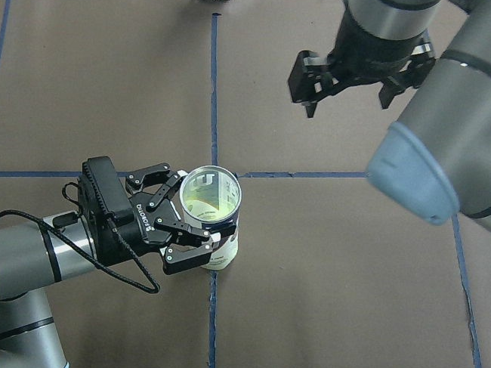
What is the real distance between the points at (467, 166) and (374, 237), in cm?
49.9
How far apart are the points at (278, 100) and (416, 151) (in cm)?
60.9
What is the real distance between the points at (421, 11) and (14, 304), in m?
0.536
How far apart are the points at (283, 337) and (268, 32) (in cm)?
58.2
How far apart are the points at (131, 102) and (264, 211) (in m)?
0.314
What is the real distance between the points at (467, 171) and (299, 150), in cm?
55.5
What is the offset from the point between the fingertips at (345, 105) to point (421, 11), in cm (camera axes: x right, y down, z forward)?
1.4, -2.3, -21.0
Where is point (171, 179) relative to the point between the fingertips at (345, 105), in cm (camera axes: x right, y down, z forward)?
-21.4, 8.5, 3.6
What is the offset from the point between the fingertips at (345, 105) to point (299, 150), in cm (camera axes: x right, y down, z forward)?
-1.7, 1.0, 27.5
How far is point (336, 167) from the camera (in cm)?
90.2
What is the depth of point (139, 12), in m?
1.024
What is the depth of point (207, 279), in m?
0.829
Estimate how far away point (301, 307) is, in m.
0.819
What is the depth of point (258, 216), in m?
0.873
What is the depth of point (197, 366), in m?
0.786
